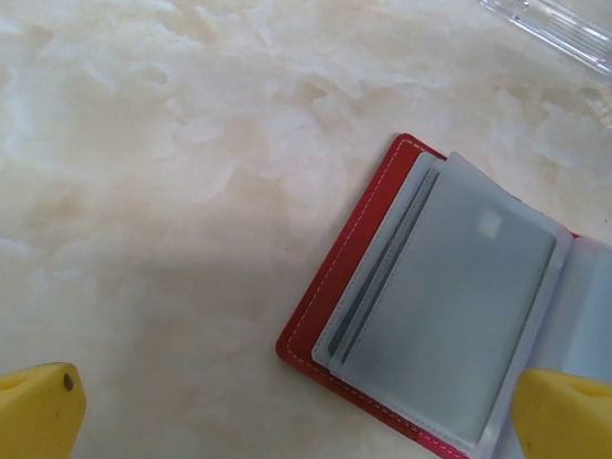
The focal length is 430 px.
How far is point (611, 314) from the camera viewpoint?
0.553 ft

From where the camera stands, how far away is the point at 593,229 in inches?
7.26

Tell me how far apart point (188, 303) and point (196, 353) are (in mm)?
18

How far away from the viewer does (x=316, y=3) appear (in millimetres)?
204

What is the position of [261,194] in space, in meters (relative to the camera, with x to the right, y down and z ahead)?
(-0.018, -0.014, 0.173)

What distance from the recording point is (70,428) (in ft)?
0.29

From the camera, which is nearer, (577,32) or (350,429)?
(350,429)

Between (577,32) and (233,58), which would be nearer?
(233,58)

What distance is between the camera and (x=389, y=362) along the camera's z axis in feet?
0.52

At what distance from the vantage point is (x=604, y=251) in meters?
0.18

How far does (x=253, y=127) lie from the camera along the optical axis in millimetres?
181

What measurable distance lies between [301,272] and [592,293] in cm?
11.5

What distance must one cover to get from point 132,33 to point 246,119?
2.59 inches

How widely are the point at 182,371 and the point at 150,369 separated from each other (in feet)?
0.04

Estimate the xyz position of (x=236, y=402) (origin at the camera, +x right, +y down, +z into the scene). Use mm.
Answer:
(-24, 60, 149)

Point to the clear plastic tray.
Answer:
(577, 12)

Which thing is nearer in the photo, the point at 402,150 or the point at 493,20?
the point at 402,150

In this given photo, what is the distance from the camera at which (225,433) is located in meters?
0.14
